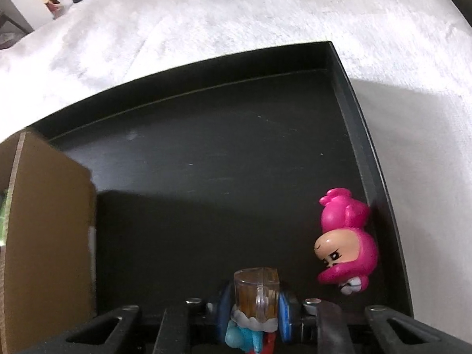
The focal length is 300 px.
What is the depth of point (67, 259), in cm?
16.5
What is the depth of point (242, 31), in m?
0.28
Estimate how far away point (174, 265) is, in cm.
20.1
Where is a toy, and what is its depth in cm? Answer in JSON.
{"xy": [346, 249], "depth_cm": 16.1}
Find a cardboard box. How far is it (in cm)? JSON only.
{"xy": [53, 280], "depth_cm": 14.8}
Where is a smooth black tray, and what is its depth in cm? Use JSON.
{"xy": [211, 161], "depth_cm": 22.1}
